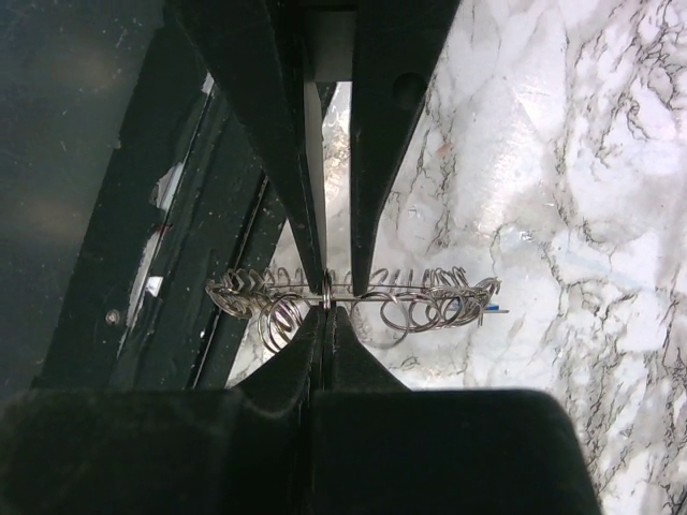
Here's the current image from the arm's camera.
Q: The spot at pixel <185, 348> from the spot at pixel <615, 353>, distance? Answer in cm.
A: 31.3 cm
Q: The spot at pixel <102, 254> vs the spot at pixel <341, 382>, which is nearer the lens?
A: the spot at pixel <341, 382>
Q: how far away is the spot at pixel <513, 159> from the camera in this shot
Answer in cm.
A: 29.5 cm
